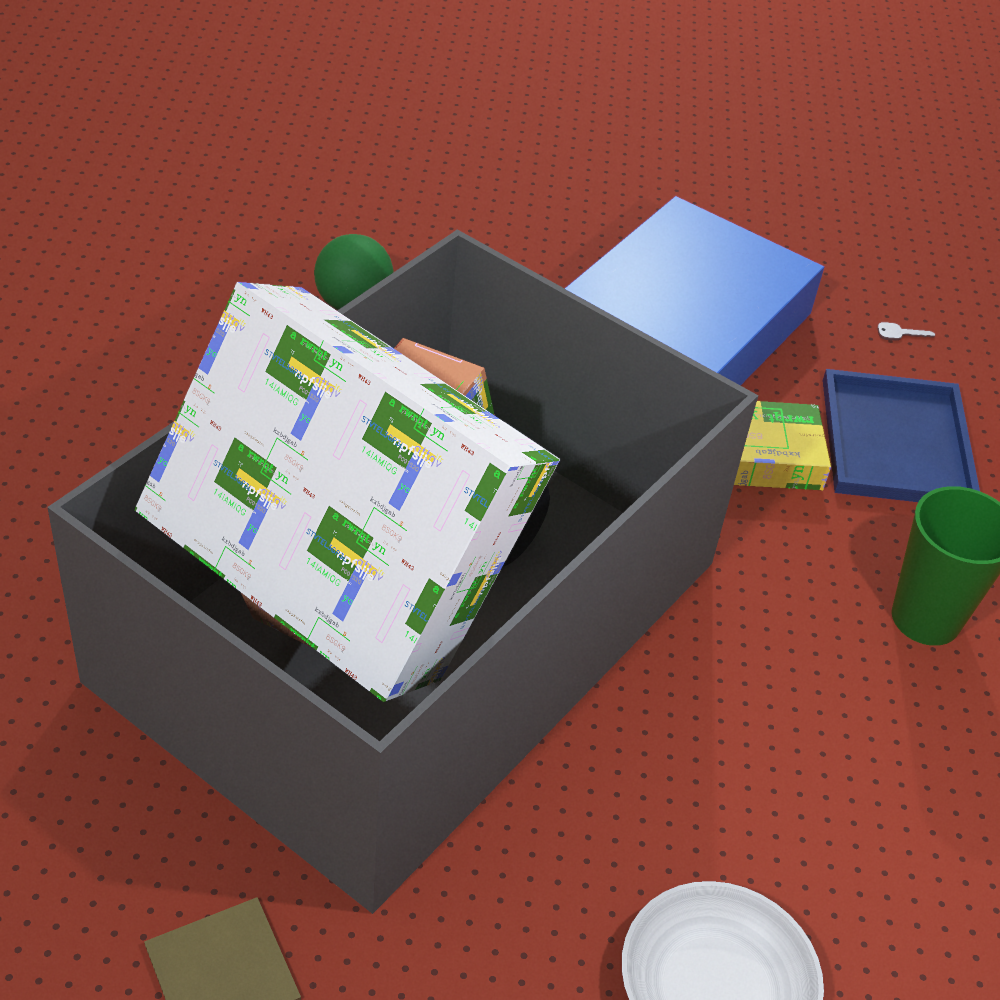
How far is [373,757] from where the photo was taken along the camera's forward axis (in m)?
0.815

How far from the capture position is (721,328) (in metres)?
1.257

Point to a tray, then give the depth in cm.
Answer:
(896, 435), 126.0 cm

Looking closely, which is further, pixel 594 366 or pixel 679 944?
pixel 594 366

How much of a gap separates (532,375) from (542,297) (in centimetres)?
7.4

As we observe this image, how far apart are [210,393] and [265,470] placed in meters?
0.057

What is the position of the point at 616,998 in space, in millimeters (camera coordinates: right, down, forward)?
(68, 292, 905)

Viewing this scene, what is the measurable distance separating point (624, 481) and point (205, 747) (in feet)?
1.244

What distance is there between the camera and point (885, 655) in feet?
3.616

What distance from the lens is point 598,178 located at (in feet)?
4.868

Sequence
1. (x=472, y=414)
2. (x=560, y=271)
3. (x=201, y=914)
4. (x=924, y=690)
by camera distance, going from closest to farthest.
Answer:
(x=472, y=414), (x=201, y=914), (x=924, y=690), (x=560, y=271)

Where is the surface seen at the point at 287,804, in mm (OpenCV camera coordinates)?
(-127, 182, 920)

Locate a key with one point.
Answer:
(897, 332)

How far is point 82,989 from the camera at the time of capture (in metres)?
0.881

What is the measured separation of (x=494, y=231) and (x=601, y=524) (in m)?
0.371

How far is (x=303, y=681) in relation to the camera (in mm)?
1040

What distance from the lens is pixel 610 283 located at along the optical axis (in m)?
1.286

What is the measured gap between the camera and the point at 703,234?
52.93 inches

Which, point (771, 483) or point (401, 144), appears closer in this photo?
point (771, 483)
